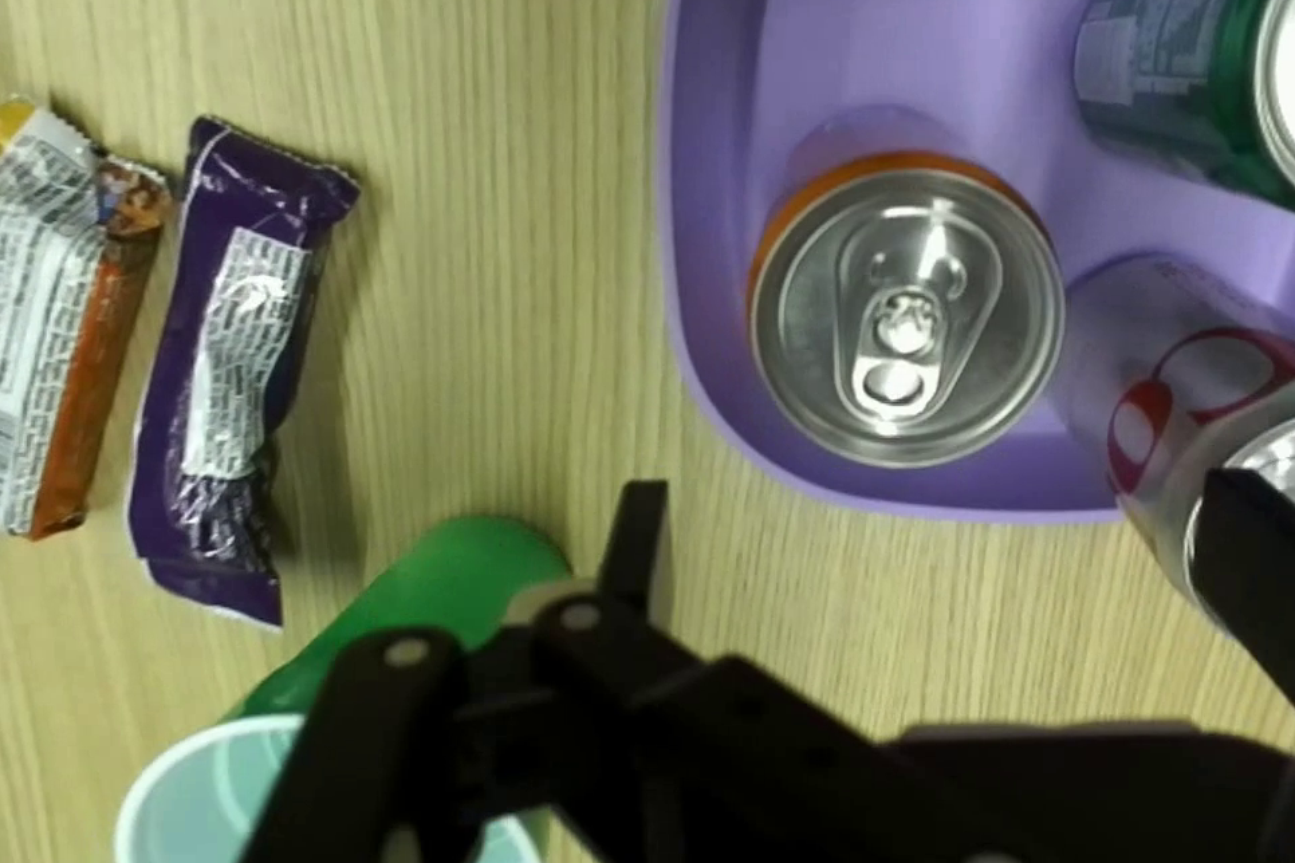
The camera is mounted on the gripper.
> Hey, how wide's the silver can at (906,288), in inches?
2.3 inches
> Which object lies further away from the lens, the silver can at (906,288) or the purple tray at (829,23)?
the purple tray
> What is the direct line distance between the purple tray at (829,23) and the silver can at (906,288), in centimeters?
10.6 centimeters
